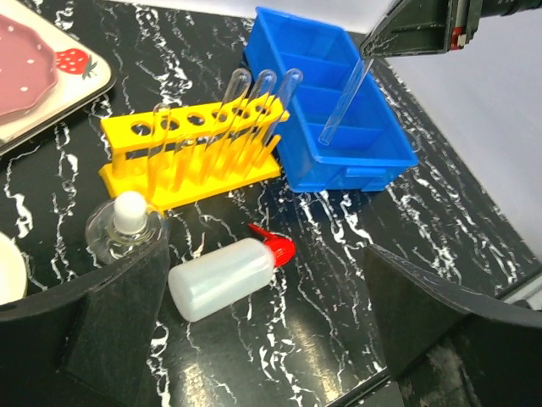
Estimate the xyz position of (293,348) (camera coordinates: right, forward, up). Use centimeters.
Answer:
(2.4, 37.9, -16.4)

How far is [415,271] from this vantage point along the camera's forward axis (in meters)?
0.107

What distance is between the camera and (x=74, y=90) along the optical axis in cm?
44.1

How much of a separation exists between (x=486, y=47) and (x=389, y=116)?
383mm

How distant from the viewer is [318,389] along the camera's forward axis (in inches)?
14.44

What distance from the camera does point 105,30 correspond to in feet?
1.732

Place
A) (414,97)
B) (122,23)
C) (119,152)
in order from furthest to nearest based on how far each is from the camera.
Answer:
(414,97) → (122,23) → (119,152)

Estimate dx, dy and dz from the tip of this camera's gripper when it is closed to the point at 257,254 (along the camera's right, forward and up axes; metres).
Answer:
(-0.014, 0.218, -0.034)

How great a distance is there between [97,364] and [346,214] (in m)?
0.465

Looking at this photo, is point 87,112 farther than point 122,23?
No

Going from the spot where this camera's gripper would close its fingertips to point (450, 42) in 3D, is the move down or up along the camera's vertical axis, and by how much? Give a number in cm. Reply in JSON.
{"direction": "up", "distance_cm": 17.2}

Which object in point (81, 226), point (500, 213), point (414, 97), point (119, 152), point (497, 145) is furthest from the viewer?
point (414, 97)

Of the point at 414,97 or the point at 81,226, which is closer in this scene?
the point at 81,226

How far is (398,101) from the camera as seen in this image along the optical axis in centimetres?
77.3

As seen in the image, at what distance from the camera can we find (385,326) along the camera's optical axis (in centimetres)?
12.1

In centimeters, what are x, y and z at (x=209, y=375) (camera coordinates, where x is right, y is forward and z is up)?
(-6.4, 33.3, -17.1)

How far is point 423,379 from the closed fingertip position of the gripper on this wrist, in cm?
7.8

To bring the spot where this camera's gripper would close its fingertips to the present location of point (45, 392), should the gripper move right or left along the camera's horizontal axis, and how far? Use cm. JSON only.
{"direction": "left", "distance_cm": 4.6}

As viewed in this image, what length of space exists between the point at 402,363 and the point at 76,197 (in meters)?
0.382

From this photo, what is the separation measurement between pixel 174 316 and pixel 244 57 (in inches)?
19.53

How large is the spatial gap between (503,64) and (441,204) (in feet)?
1.176

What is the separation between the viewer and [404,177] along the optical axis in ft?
2.058

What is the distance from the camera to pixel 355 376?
39.0 cm

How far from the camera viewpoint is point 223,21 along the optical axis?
66.8 cm

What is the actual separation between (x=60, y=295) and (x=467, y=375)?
98 millimetres

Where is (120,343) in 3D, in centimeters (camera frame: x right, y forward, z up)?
(-4.6, 9.8, -4.1)

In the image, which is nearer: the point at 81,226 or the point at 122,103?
the point at 81,226
